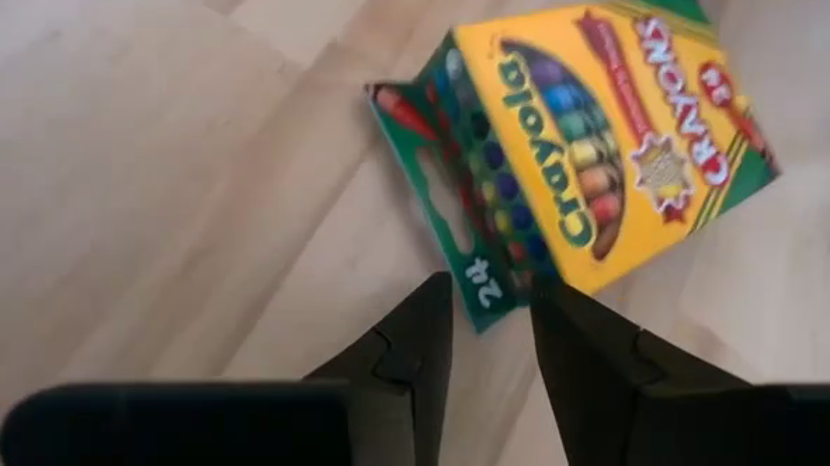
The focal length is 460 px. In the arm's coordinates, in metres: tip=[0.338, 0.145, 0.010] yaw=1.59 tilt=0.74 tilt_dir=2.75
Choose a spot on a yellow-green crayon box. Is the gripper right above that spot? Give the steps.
Yellow-green crayon box: pixel (579, 114)
Where the gripper would land: (477, 302)
Error right in the picture ≈ 0.018 m
Error up in the picture ≈ 0.045 m
Picture right, in the arm's axes = (cos(yaw), sin(yaw)) = (cos(1.59), sin(1.59)) = (-0.019, 1.000)
Picture up, in the arm's axes = (-sin(yaw), cos(yaw)) = (-1.000, -0.019)
Move = error right × picture right + error up × picture up = 0.018 × (-0.019, 1.000) + 0.045 × (-1.000, -0.019) = (-0.045, 0.017) m
Goal = tip + move = (0.338, 0.145) + (-0.045, 0.017) = (0.293, 0.162) m
Distance to move = √((-0.045)² + 0.017²) = 0.048 m
Lined up (within 0.02 m)? 0.048 ≥ 0.02, so no
